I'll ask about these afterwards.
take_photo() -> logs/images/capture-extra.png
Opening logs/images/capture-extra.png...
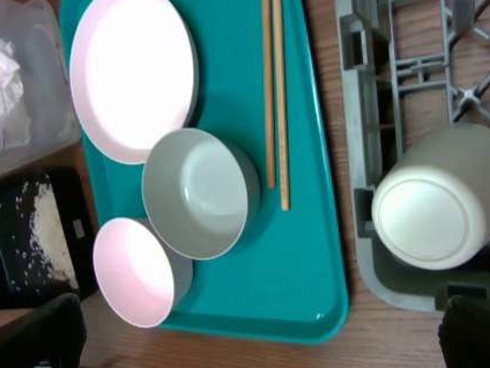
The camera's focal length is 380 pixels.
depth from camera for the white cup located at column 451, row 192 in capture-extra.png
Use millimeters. 170mm.
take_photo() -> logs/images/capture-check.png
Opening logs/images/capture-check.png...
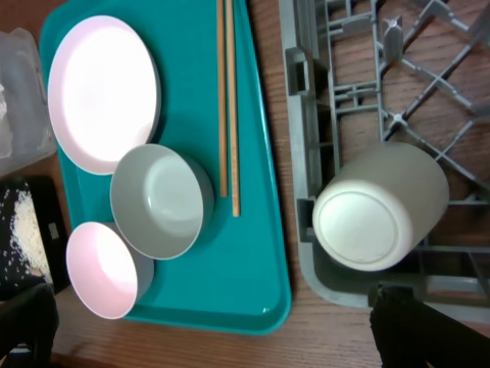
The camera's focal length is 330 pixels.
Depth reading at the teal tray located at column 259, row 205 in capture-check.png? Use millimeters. 337mm.
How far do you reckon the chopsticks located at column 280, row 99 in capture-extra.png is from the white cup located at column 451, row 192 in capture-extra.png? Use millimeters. 186mm.
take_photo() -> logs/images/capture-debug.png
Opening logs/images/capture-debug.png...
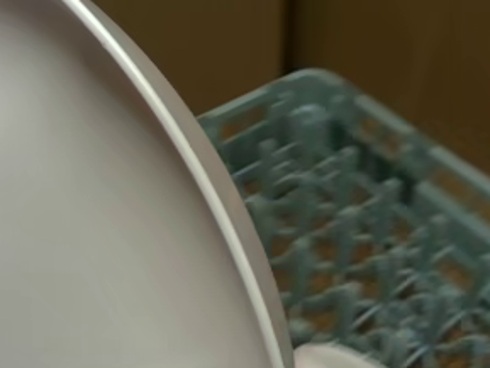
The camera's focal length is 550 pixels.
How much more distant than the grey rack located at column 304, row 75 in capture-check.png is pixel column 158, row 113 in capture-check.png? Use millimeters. 129mm.
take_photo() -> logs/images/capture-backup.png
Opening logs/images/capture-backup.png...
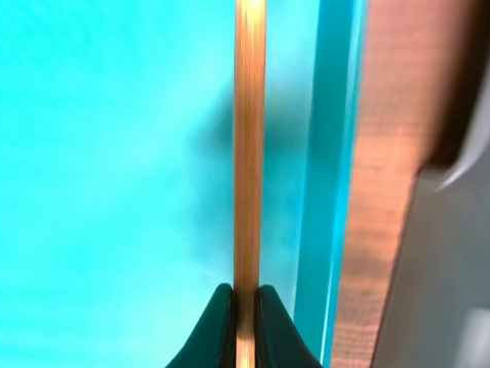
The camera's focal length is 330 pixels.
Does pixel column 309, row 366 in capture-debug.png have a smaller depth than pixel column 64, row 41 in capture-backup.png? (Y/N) N.
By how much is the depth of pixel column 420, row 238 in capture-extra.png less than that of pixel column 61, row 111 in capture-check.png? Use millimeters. 229mm.
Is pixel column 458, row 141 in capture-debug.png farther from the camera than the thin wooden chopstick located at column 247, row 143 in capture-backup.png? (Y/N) Y.
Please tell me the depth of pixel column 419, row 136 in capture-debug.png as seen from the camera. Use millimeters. 496mm.
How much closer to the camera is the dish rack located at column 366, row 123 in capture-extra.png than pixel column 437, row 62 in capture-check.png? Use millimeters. 54mm.
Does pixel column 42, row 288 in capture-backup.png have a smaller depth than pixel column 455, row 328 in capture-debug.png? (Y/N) Y.
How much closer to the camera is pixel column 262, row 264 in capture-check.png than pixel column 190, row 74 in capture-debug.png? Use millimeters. 253mm.
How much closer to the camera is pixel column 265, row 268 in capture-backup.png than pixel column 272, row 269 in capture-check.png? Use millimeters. 181mm.
